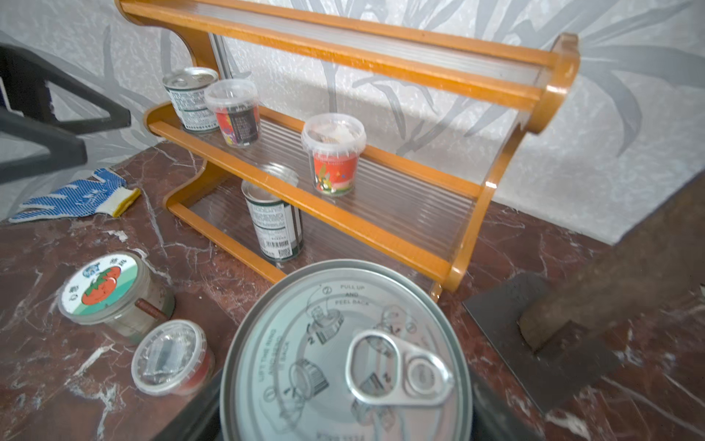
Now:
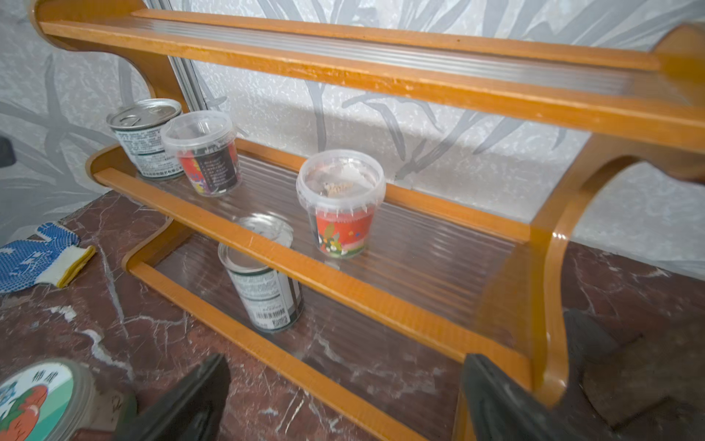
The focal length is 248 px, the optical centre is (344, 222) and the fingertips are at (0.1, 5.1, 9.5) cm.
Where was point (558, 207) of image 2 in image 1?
[493, 166]
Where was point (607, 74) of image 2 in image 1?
[513, 66]
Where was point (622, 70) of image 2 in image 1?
[526, 63]
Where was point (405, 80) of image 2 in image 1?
[369, 60]
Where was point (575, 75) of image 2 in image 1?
[488, 65]
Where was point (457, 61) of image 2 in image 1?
[417, 50]
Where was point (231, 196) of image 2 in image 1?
[253, 149]
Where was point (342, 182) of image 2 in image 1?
[334, 136]
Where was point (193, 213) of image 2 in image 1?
[224, 157]
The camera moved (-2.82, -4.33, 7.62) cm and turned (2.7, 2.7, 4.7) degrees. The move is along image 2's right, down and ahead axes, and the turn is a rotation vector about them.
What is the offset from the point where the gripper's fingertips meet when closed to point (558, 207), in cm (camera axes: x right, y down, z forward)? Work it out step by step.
Same point in image 1: (493, 166)
Lens distortion: small
Corrected for the turn = (493, 166) rotated by (-2.7, -2.7, -4.7) degrees = (472, 168)
Parallax in x = 472 - 558 = -86 px
Pixels from centre = 472 - 344 = 128 px
Depth = (focal length · move right - pixels from centre · move ahead) / parallax = (248 · (-2.82) - 128 · 7.62) / (-86) = (-699.36 - 975.36) / (-86) = -1674.72 / (-86) = 19.5 cm
Right of the camera = (x - centre x) · depth / focal length = (558 - 344) · 19.5 / 248 = 16.8 cm
Down from the camera = (y - centre y) · depth / focal length = (207 - 222) · 19.5 / 248 = -1.2 cm
From the fingertips = (right, down, depth) - fingertips = (16.8, -1.2, 19.5) - (0.1, 5.1, 9.5) = (16.7, -6.3, 10.0) cm
Is that point where the fingertips would close? no
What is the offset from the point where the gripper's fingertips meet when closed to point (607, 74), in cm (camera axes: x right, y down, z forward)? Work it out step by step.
Same point in image 1: (513, 66)
Lens distortion: small
Corrected for the turn = (513, 66) rotated by (-2.7, -2.7, -4.7) degrees = (480, 74)
Parallax in x = 480 - 607 = -127 px
Pixels from centre = 480 - 344 = 136 px
Depth = (focal length · move right - pixels from centre · move ahead) / parallax = (248 · (-2.82) - 136 · 7.62) / (-127) = (-699.36 - 1036.32) / (-127) = -1735.68 / (-127) = 13.7 cm
Right of the camera ≈ 14.6 cm
Down from the camera ≈ -7.6 cm
From the fingertips = (right, down, depth) - fingertips = (14.6, -7.6, 13.7) - (0.1, 5.1, 9.5) = (14.5, -12.7, 4.2) cm
Is that point where the fingertips would close? no
